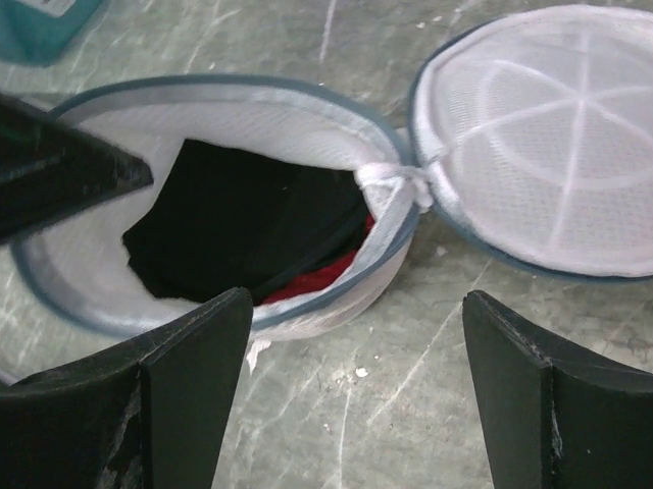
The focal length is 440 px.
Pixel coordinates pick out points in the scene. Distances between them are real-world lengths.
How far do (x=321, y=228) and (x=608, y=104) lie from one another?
0.455 feet

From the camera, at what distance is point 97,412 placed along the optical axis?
0.234ft

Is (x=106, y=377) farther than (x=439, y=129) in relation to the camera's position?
No

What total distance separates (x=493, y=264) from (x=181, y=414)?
0.650 ft

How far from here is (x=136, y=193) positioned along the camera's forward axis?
0.238 metres

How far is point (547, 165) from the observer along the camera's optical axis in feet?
0.568

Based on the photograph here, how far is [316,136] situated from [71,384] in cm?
16.1

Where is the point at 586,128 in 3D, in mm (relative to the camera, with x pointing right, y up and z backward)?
(110, 49, -175)

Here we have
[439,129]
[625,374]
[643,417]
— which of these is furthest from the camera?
[439,129]

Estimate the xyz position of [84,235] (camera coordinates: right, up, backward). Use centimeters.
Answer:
(-11.5, 0.4, -22.5)

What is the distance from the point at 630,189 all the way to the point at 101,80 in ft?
1.440

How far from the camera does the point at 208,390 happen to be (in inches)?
4.56

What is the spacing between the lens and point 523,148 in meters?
0.179

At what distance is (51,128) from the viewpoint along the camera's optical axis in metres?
0.186

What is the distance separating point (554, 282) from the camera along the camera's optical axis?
0.232 m

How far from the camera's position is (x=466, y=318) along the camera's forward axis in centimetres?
13.9

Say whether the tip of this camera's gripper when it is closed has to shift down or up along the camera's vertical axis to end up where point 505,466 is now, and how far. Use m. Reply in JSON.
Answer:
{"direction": "down", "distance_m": 0.034}

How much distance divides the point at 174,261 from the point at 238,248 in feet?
0.110

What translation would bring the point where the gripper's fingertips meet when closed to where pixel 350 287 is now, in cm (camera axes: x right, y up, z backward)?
(-0.1, 0.1, -2.6)

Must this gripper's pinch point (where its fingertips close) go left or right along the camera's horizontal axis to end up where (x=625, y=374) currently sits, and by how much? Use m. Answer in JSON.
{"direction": "right", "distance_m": 0.040}

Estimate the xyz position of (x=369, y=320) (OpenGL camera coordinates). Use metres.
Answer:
(0.029, -0.049, -0.285)

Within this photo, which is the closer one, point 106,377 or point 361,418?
point 106,377

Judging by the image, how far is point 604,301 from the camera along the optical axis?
0.219 m

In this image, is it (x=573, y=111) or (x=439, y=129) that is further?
(x=439, y=129)

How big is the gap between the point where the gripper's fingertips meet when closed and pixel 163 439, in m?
0.074

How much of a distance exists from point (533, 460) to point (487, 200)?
0.113m

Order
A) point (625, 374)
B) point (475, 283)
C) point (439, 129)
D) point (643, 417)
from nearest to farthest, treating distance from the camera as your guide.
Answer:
point (643, 417) < point (625, 374) < point (439, 129) < point (475, 283)
